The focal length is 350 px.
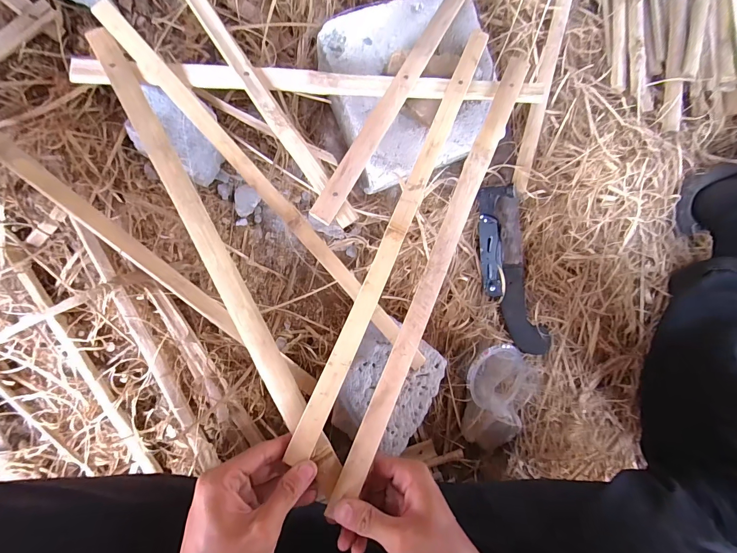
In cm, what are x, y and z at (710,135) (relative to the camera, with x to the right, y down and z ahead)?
(51.2, -21.1, 52.0)

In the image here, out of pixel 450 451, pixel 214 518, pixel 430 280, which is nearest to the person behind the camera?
pixel 214 518

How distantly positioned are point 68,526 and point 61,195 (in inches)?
12.84

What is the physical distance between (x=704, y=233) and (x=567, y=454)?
0.410 m

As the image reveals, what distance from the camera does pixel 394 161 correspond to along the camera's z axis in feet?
1.384

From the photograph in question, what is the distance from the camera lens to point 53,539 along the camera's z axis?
0.256 metres

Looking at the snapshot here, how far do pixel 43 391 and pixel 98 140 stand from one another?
30.6 cm

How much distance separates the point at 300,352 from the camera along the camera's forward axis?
1.583 feet

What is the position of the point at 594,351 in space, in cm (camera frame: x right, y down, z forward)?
(33.2, 11.1, 51.0)

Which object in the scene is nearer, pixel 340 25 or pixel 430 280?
pixel 430 280

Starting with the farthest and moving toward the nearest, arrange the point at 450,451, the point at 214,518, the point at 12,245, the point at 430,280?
1. the point at 450,451
2. the point at 12,245
3. the point at 430,280
4. the point at 214,518

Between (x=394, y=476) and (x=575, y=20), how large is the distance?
652 millimetres

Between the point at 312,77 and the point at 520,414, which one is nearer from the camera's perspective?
the point at 312,77

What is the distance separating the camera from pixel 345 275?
0.405 metres

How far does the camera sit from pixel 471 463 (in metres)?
0.518

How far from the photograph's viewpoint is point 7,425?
0.413 metres

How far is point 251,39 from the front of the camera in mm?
450

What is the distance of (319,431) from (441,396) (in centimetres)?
27.2

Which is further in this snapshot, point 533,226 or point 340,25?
point 533,226

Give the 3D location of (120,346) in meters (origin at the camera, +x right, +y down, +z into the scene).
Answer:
(-0.308, 0.088, 0.432)

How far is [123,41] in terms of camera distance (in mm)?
343

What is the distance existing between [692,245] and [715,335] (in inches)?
7.61

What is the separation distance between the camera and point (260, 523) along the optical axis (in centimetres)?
26.0
